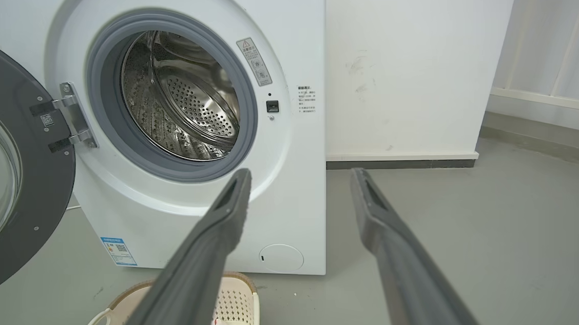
Need depth of pixel (x=467, y=238) from the camera. A rough figure will do. Tell me briefly.
Answer:
753 mm, roughly.
What depth does the camera see pixel (x=262, y=118) at? A rough figure will do. Answer in a sentence.
Answer:
It's 489 mm away.
How far off is pixel (x=467, y=238) from pixel (x=575, y=250)? A rough figure will do. Answer in a sentence.
Answer:
I get 287 mm.
What's the distance from my viewpoint to pixel (x=575, y=250)? A rough figure will do. Answer in a sentence.
Answer:
I'd say 666 mm.
What depth would a depth sensor at the camera report for pixel (x=382, y=108)? A rough figure will do. Tell me briefly.
Answer:
Roughly 1013 mm from the viewpoint.
Please tell me the depth of pixel (x=465, y=179) as seen from the camera. A rough figure will do. Answer in a sentence.
Answer:
I'd say 1015 mm.
